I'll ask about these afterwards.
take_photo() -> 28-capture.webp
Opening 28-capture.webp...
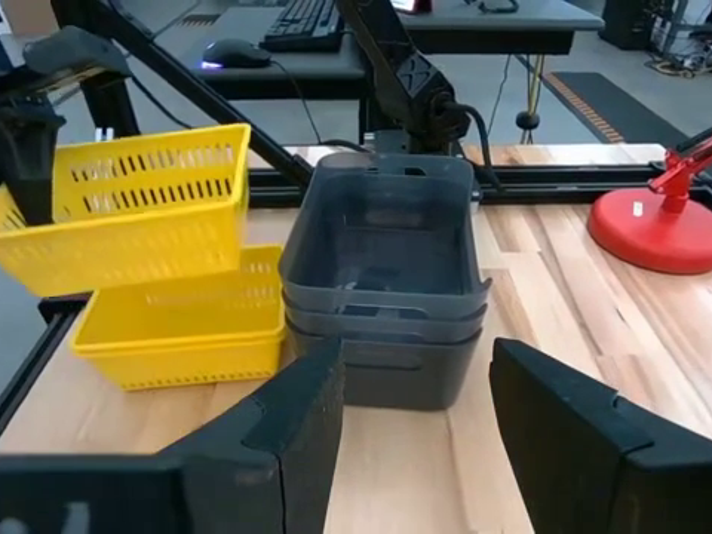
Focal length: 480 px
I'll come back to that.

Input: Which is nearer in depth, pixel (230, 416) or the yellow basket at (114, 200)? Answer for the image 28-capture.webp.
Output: Pixel (230, 416)
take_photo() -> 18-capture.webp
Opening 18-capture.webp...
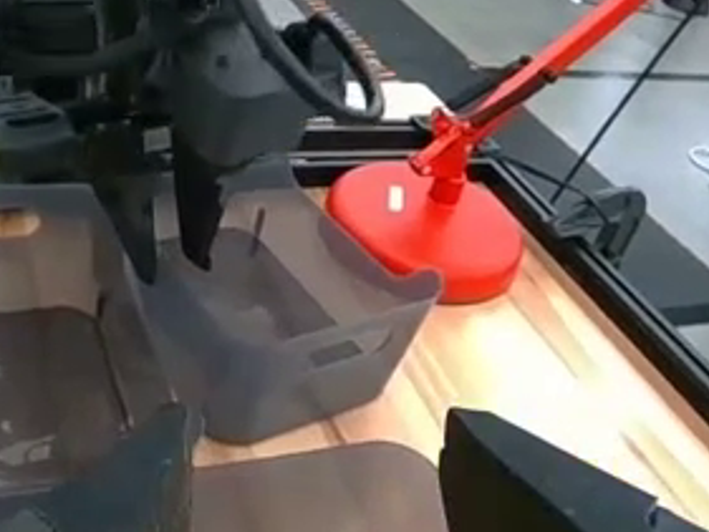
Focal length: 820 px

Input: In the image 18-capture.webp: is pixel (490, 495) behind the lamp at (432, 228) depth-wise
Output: Nope
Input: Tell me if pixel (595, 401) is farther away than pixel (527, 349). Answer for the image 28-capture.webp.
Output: Nope
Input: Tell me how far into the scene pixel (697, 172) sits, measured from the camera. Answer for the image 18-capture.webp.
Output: 2.887 m
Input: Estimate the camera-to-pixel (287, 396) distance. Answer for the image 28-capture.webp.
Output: 0.074 m
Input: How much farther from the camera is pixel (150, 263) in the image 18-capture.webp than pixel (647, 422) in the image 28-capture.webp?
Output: 0.327 m
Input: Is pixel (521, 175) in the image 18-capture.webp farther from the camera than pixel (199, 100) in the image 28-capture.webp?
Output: Yep
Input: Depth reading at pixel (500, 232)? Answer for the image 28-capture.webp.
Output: 0.564 m
